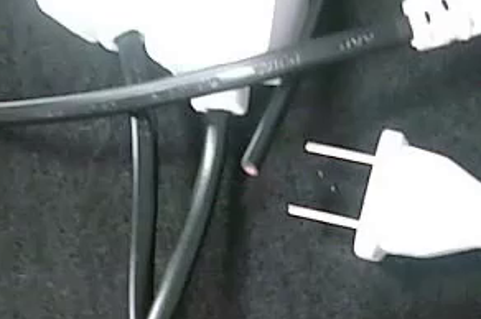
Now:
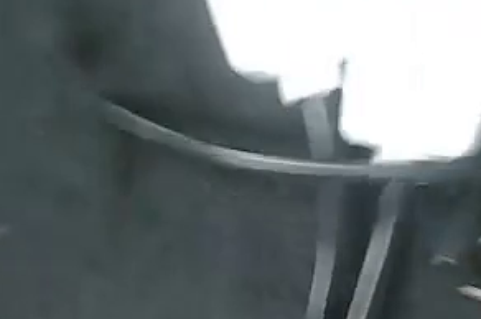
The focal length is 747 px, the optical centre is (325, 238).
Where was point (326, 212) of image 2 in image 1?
[154, 168]
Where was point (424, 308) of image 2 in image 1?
[262, 249]
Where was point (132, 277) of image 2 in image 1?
out of view
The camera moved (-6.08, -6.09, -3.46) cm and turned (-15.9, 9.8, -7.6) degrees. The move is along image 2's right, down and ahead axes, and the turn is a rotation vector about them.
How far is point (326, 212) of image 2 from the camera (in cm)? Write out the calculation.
In image 1: (154, 168)
Lens distortion: small
Without the rotation = (154, 168) rotated by (15.9, -9.8, 7.6) degrees = (21, -99)
Parallax in y = -99 - 212 = -311 px
Pixels from centre = -99 - 238 = -337 px
Depth = (focal length × move down - pixels from centre × move ahead) / parallax = (747 × (-6.09) - (-337) × (-3.46)) / (-311) = (-4549.23 - 1166.02) / (-311) = -5715.25 / (-311) = 18.4 cm
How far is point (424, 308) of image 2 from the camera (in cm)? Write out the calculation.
In image 1: (262, 249)
Lens distortion: small
Without the rotation = (262, 249) rotated by (15.9, -9.8, 7.6) degrees = (138, 16)
Parallax in y = 16 - 308 = -292 px
Pixels from centre = 16 - 238 = -222 px
Depth = (focal length × move down - pixels from centre × move ahead) / parallax = (747 × (-6.09) - (-222) × (-3.46)) / (-292) = (-4549.23 - 768.12) / (-292) = -5317.35 / (-292) = 18.2 cm
